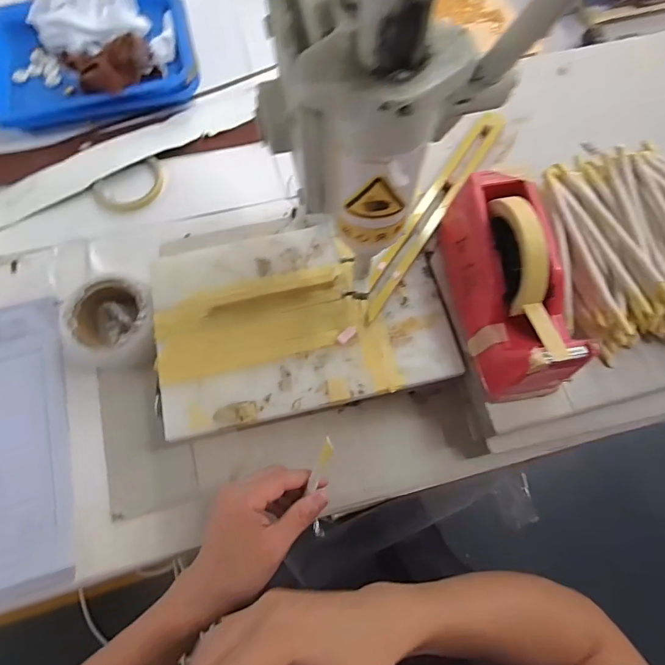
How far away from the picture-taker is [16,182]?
0.563 meters

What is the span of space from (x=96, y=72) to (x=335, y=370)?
1.634 ft

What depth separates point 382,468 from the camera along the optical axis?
46.1 centimetres

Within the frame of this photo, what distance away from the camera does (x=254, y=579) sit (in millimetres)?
340

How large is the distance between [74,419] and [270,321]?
0.802 feet

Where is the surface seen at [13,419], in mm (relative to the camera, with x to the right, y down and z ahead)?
(-350, 95, 471)

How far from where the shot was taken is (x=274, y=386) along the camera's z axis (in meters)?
0.425

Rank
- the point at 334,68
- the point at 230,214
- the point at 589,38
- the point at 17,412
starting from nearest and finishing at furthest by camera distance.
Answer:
the point at 334,68, the point at 17,412, the point at 230,214, the point at 589,38

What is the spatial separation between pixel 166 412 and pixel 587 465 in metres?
1.092

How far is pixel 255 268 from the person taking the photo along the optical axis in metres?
0.465

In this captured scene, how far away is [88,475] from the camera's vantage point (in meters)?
0.452

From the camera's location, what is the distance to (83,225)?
0.548 metres

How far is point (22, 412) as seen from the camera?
1.552 feet

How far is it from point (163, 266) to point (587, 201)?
17.66 inches

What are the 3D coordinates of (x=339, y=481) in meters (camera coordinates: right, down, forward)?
(0.007, 0.157, 0.454)

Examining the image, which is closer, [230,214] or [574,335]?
[574,335]

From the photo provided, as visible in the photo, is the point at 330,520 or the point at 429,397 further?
the point at 330,520

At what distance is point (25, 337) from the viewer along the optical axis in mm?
501

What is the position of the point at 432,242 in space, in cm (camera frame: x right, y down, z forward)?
(11.2, -10.0, 47.9)

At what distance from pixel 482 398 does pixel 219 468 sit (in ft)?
0.920

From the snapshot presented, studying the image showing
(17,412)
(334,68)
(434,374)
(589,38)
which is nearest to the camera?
(334,68)

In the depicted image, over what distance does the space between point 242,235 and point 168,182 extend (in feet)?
0.417

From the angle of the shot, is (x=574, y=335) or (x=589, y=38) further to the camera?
(x=589, y=38)
